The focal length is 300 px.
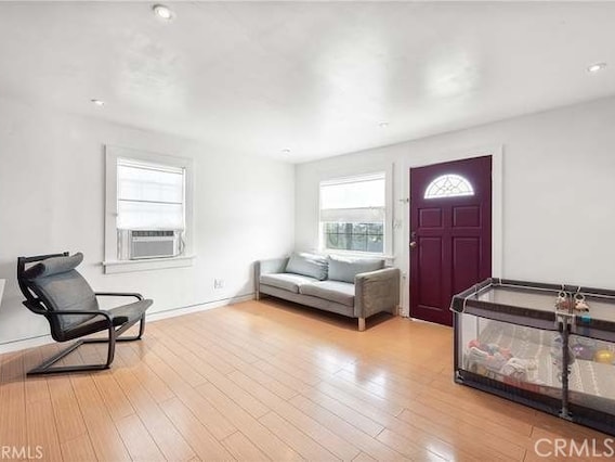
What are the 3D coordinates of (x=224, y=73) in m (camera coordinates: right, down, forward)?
(-0.64, -1.21, 2.29)

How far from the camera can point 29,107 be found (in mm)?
2880

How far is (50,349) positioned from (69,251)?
3.20 feet

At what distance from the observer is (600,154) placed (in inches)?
107

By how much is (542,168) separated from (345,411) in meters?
2.94

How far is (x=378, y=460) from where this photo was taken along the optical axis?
159 cm

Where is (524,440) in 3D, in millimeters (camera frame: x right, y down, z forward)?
(1257, 1215, 1762)

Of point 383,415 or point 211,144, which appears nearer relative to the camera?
point 383,415

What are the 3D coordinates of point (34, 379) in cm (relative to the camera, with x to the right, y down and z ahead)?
(-215, 116, 233)

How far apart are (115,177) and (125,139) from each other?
1.56 feet

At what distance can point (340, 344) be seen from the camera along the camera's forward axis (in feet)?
10.3

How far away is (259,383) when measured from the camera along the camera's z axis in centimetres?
235

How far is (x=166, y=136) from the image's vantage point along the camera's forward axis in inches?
152

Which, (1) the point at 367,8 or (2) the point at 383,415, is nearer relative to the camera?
(1) the point at 367,8

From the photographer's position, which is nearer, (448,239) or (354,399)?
(354,399)

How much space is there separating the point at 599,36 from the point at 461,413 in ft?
8.22

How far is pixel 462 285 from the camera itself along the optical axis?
3.58 meters

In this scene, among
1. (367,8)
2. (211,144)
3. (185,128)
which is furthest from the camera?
(211,144)

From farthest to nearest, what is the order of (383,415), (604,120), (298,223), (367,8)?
(298,223)
(604,120)
(383,415)
(367,8)

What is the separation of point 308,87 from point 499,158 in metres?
2.23

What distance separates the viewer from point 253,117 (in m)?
3.21

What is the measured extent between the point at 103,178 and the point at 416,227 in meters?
3.80

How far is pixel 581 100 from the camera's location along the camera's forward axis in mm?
2759
